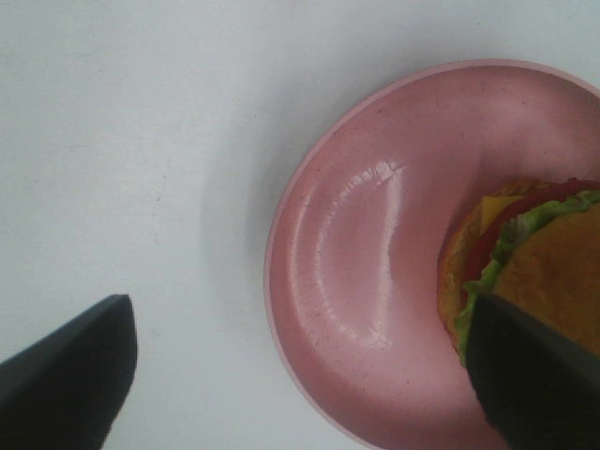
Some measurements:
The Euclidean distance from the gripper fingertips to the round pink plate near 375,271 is fourteen centimetres.
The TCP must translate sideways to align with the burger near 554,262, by ten centimetres to the right.
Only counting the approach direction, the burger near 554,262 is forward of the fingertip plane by six centimetres.
